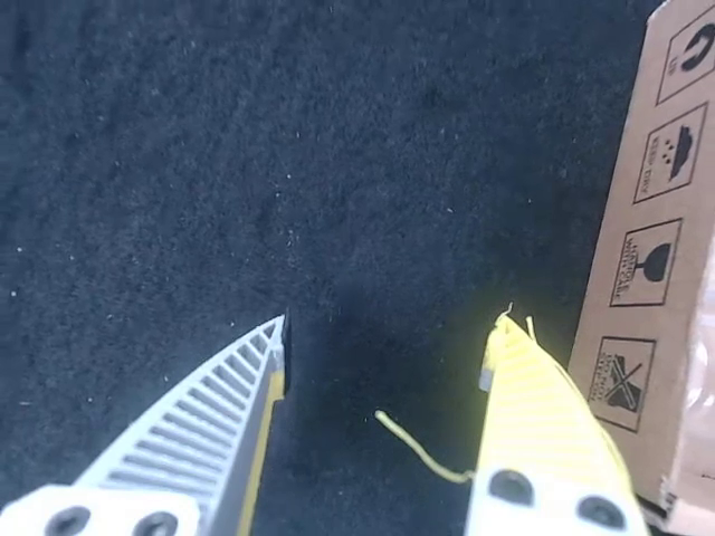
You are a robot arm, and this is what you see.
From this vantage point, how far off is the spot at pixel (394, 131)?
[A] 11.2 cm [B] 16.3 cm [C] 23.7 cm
B
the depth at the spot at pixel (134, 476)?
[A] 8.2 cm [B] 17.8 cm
A
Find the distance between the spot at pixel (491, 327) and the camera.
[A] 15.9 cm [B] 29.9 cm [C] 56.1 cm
A
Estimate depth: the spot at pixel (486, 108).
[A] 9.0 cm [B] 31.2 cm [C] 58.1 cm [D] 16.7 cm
D
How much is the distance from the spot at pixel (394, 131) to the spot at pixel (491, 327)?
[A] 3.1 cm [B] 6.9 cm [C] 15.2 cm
B
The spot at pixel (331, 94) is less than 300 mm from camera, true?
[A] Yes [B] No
A
